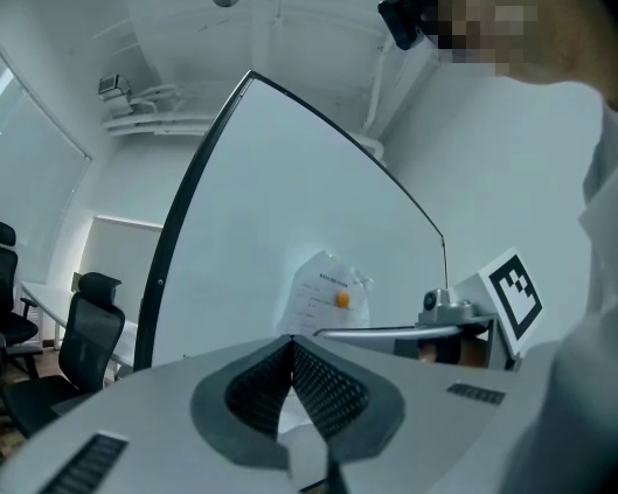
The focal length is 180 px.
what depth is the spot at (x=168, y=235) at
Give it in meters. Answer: About 0.164 m from the camera.
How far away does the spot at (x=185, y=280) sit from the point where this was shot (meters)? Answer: Around 0.169 m.
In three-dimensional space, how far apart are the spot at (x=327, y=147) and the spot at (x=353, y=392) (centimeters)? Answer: The distance is about 42.6 cm.
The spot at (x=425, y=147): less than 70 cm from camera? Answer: no
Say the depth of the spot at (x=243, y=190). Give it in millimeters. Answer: Maybe 233 mm.
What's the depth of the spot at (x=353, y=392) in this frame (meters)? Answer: About 0.055 m.
